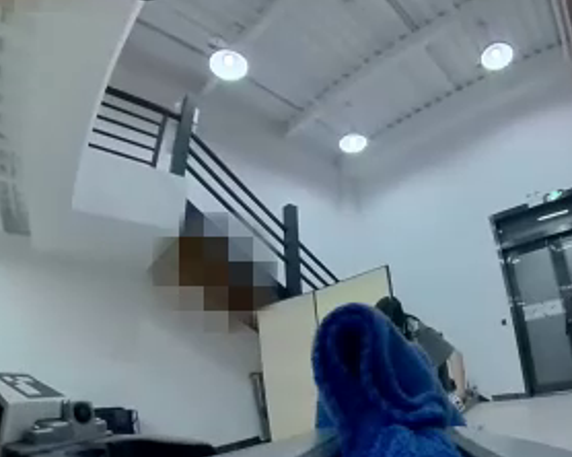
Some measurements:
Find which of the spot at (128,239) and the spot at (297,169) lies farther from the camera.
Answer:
It would be the spot at (297,169).
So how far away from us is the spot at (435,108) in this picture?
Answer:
Somewhere near 6.17 metres.
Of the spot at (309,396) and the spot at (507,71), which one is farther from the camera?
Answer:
The spot at (507,71) is more distant.
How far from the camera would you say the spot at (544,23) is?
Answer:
The camera is 3.84 metres from the spot at (544,23).
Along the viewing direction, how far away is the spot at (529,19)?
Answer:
Somewhere near 3.87 metres.
